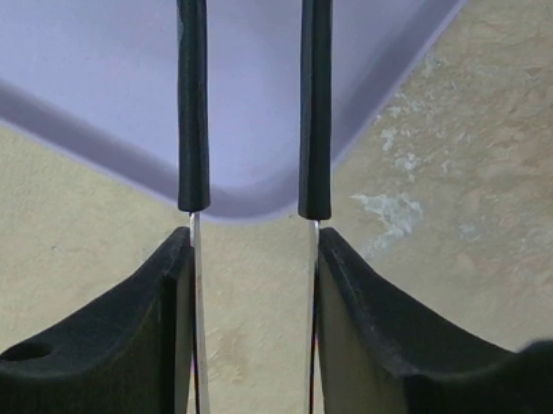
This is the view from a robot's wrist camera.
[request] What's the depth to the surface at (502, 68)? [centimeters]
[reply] I'd say 21.6 centimeters.
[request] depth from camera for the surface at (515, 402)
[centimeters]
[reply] Roughly 3.6 centimeters.
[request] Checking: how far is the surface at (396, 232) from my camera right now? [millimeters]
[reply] Roughly 249 millimeters from the viewpoint.
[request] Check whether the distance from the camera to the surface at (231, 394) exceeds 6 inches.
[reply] Yep
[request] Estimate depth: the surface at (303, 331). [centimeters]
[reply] About 27.2 centimeters from the camera.
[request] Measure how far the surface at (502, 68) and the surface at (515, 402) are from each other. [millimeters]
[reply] Close to 202 millimeters.
